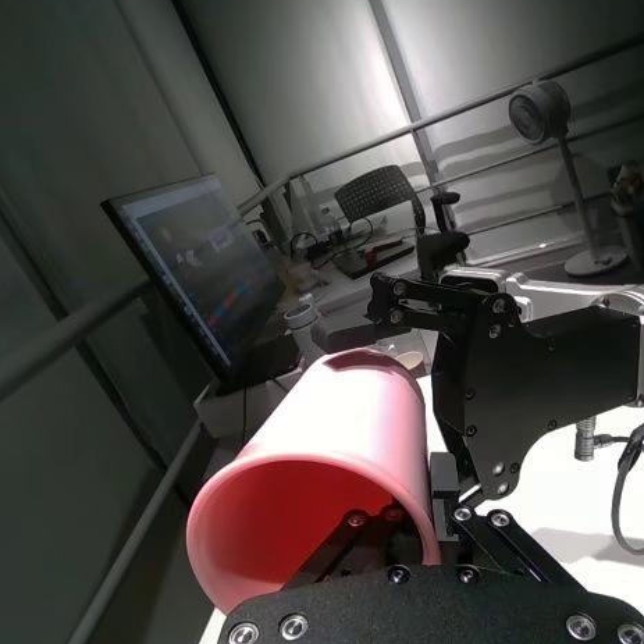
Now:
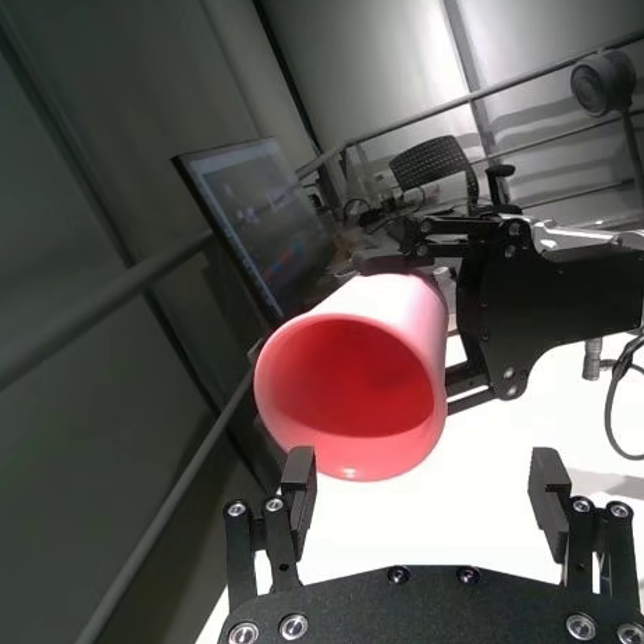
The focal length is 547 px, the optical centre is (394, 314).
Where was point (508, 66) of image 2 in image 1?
[447, 96]
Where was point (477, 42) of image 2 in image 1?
[416, 74]
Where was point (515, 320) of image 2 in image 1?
[503, 407]
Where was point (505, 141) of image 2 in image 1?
[448, 169]
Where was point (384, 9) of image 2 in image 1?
[322, 42]
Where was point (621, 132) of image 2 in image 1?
[558, 159]
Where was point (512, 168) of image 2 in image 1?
[457, 196]
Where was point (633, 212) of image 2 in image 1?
[575, 234]
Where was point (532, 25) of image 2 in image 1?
[468, 57]
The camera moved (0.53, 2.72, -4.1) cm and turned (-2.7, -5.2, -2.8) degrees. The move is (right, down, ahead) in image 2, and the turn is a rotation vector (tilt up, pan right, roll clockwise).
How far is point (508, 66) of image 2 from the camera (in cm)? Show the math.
Match in image 1: (447, 96)
Lens distortion: small
Corrected for the turn = (447, 96) rotated by (2.7, 5.2, 2.8) degrees = (511, 66)
Shift in x = 511 - 508 = 3 px, too small to triangulate
Depth ≈ 298.7 cm
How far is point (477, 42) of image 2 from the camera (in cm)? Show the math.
Match in image 1: (416, 74)
Lens distortion: small
Corrected for the turn = (416, 74) rotated by (2.7, 5.2, 2.8) degrees = (480, 43)
Shift in x = 480 - 477 = 3 px, too small to triangulate
Depth ≈ 296.8 cm
